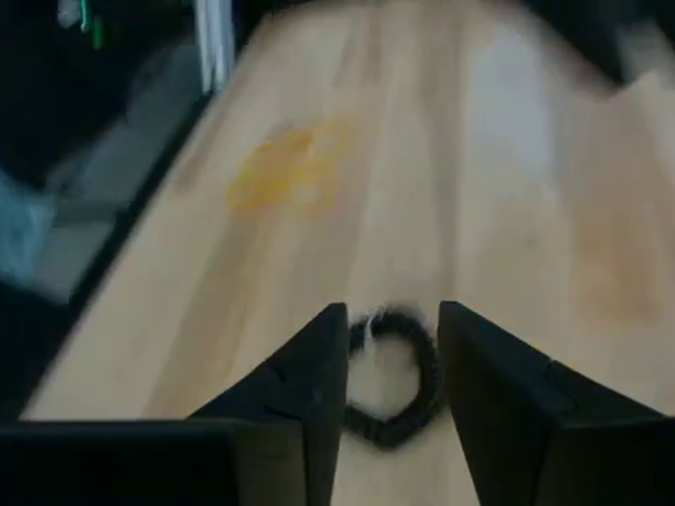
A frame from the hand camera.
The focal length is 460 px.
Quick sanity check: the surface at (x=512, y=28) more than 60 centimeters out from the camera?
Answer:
no
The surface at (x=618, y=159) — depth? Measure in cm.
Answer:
20.0 centimeters
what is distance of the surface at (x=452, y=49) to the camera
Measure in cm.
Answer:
30.3 centimeters
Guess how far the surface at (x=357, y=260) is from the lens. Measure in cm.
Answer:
20.9 centimeters
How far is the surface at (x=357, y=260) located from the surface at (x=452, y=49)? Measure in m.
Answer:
0.182 meters
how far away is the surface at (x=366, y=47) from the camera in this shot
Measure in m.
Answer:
0.341 meters
